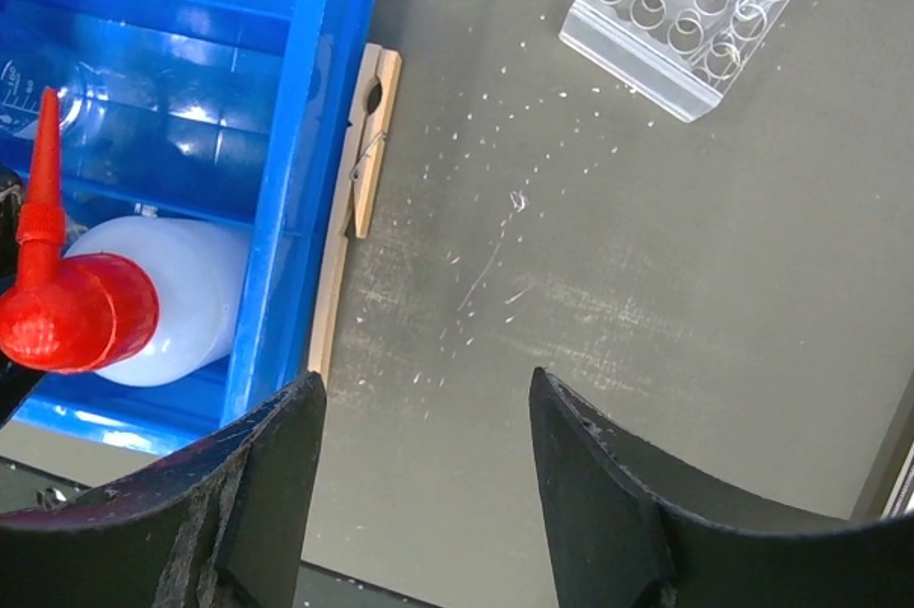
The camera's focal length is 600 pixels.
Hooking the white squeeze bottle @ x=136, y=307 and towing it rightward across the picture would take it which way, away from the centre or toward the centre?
toward the centre

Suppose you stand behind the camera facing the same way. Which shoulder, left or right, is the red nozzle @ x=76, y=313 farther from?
right

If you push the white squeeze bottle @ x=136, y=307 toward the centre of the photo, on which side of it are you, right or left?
left

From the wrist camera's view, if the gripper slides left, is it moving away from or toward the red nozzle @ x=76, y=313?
toward

